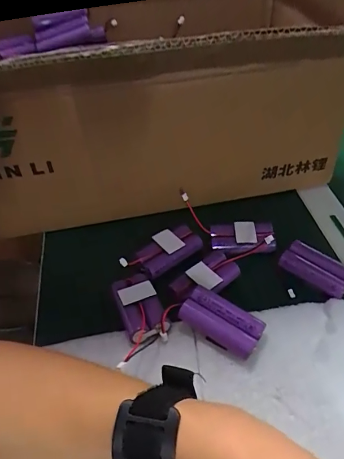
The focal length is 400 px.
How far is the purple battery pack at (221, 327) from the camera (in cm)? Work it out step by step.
Edge pixels: (184, 301), (257, 343)
Physical size ≈ 6.9 cm
Size in the image = sqrt((257 - 184)^2 + (343 - 301)^2) = 84 px
Depth = focal length * physical size / size in the image = 400 * 6.9 / 84 = 32.9 cm
